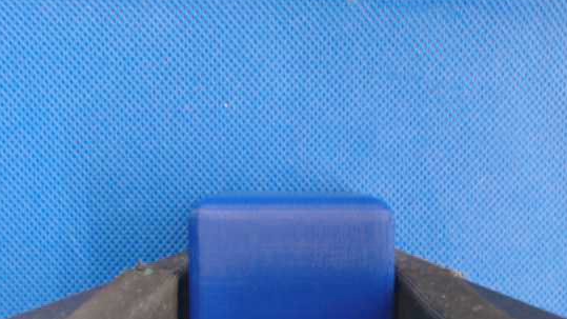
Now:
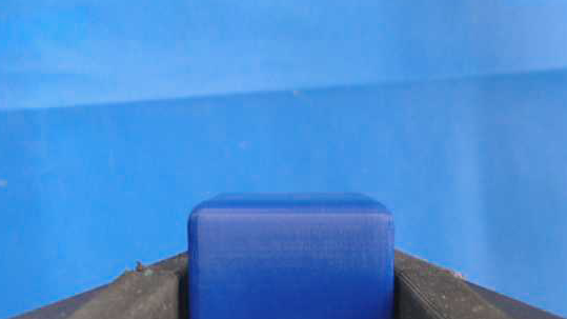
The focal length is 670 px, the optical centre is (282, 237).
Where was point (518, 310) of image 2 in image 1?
on the gripper
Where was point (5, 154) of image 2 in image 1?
out of view
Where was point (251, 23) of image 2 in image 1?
out of view
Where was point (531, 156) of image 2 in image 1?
out of view
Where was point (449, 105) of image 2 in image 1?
out of view
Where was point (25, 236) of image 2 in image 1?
out of view
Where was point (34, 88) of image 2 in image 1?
out of view
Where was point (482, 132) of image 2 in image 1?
out of view
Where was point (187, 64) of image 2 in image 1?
out of view
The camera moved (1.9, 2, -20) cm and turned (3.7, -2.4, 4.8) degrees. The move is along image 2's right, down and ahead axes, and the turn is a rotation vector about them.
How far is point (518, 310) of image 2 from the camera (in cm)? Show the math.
Match in image 1: it moves with the camera, so can't triangulate
Estimated depth ≈ 10.2 cm
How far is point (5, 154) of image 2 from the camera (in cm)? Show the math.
Match in image 1: out of view, so can't triangulate
Estimated depth ≈ 37.0 cm
